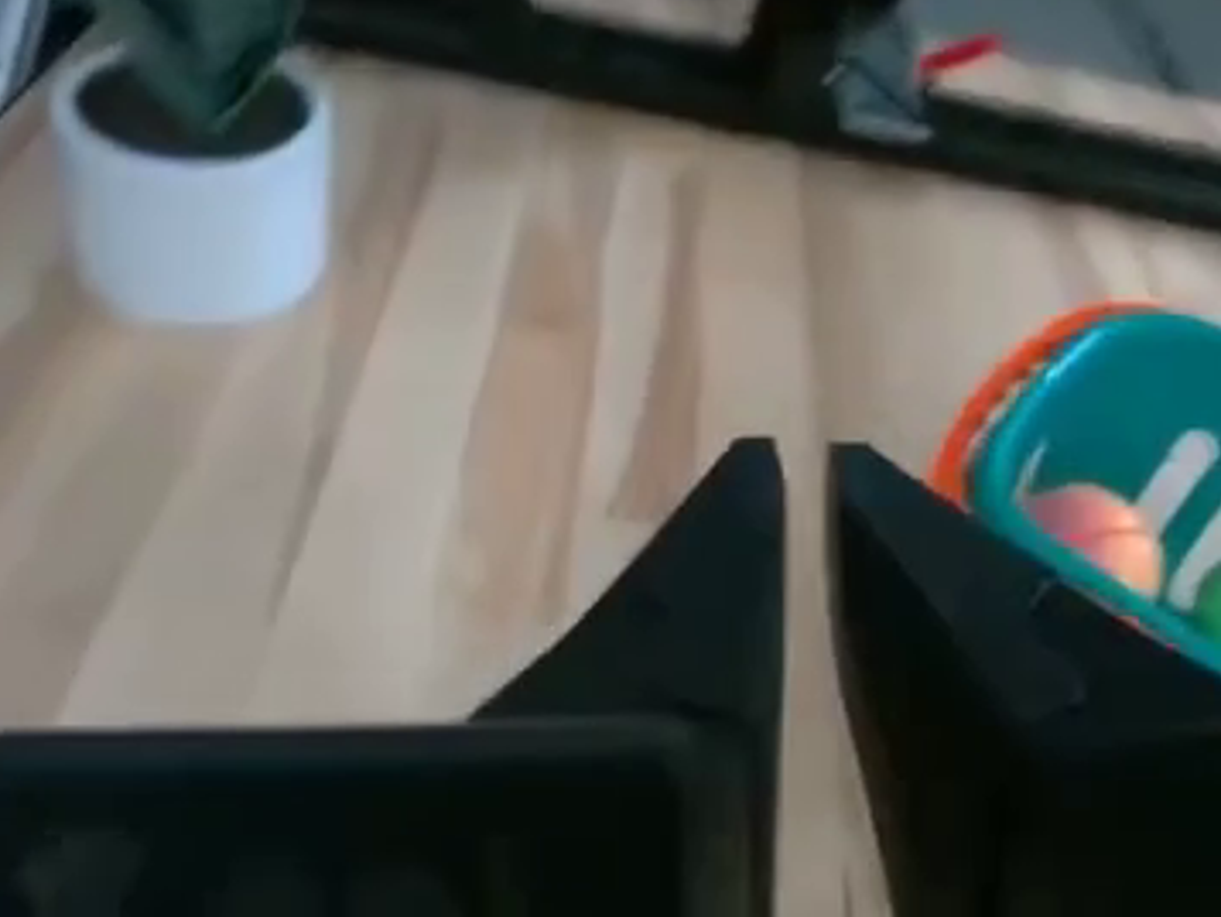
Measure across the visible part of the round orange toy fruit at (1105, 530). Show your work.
True span ≈ 5.1 cm
Endpoints: (1047, 490), (1160, 567)
Span in pixels = √((1160 − 1047)² + (567 − 490)²) = 137 px
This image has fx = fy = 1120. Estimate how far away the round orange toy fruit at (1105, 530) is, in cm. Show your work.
Distance = focal length × true span ÷ span in pixels = 1120 × 5.1 ÷ 137 = 41.7 cm
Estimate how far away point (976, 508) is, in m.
0.319
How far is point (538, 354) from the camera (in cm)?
44.9
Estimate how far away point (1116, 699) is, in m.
0.061
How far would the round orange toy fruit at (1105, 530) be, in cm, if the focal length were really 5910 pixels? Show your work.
Distance = focal length × true span ÷ span in pixels = 5910 × 5.1 ÷ 137 = 220.0 cm
